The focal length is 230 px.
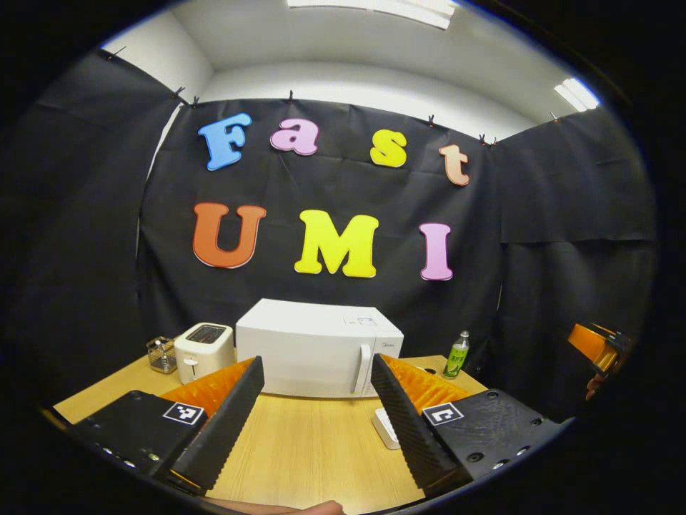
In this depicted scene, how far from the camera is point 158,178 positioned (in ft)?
2.318

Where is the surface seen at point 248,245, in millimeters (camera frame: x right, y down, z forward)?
(-369, -54, 839)

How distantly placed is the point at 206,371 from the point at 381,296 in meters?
0.722

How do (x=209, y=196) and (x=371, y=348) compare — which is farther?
(x=209, y=196)

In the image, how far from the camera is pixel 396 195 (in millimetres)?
971

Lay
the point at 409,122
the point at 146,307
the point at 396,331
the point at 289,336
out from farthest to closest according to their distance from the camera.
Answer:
the point at 409,122 → the point at 146,307 → the point at 396,331 → the point at 289,336

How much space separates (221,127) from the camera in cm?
78.5

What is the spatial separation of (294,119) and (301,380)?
1153 millimetres

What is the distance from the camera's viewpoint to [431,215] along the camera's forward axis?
38.65 inches

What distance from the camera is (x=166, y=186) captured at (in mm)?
725

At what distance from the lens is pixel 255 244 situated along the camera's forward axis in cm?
84.6

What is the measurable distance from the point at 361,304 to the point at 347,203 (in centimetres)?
47.8

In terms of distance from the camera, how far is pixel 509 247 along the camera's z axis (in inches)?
36.81

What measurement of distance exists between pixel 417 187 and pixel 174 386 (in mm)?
1235

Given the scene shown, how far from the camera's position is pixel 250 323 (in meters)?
0.468

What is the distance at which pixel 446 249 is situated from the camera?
981mm

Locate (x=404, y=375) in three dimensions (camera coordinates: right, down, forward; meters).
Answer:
(0.037, 0.076, 0.111)

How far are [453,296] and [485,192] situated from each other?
639 mm

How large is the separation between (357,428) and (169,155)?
1327 mm

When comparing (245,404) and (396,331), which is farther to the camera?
(396,331)

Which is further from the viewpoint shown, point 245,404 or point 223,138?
point 223,138

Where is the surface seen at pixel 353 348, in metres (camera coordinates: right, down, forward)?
(0.027, 0.234, 0.482)

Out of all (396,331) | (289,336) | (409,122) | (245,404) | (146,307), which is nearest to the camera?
(245,404)
